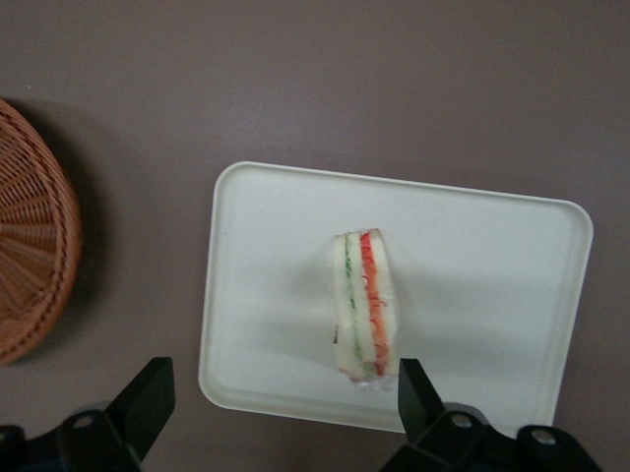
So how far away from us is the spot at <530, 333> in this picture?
~39.5 centimeters

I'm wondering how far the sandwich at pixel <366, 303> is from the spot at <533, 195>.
~20.3 centimeters

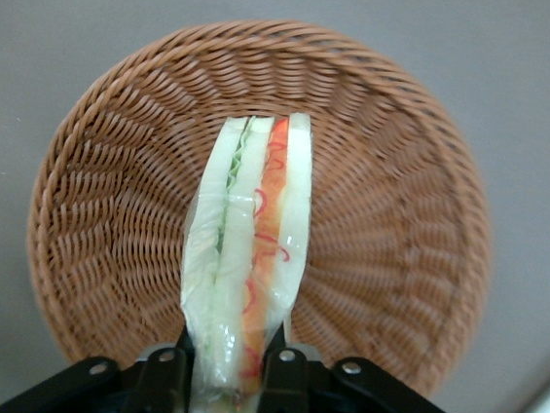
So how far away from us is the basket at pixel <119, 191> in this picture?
~27.5 centimeters

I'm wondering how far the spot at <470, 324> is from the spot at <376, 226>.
~8.5 centimeters

